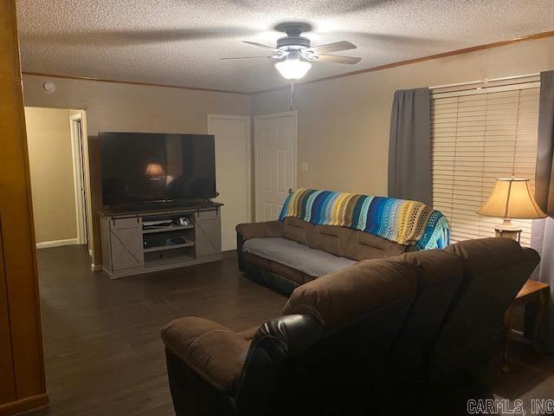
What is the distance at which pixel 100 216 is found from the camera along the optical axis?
16.9ft

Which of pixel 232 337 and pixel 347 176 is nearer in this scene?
pixel 232 337

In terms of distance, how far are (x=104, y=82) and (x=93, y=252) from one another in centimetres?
212

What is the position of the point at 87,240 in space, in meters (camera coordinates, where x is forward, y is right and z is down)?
(6.46, -2.87, 0.49)

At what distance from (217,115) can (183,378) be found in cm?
473

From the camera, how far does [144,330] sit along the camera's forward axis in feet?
11.9

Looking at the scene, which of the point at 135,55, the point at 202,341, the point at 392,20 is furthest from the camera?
the point at 135,55

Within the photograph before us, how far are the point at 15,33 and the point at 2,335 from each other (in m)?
1.66

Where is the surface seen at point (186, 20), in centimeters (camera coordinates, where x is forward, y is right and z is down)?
(287, -61, -126)

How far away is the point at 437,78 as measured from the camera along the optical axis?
3998 mm

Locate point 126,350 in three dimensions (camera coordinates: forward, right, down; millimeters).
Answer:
(3256, -1150, 1090)

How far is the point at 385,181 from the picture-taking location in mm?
4555

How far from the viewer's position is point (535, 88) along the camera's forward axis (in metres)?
3.29

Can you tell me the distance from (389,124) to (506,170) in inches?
50.9

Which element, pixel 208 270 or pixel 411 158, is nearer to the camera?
pixel 411 158

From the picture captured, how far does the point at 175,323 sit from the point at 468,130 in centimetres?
305

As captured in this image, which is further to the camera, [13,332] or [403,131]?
[403,131]

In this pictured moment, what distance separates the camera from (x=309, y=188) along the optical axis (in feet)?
18.4

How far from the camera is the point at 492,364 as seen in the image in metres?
3.01

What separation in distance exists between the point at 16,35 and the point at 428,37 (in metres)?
2.83

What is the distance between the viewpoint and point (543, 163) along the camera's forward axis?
10.5ft

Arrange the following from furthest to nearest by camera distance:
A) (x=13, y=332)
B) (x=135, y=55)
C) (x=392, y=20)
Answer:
1. (x=135, y=55)
2. (x=392, y=20)
3. (x=13, y=332)

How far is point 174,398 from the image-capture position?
7.17 feet
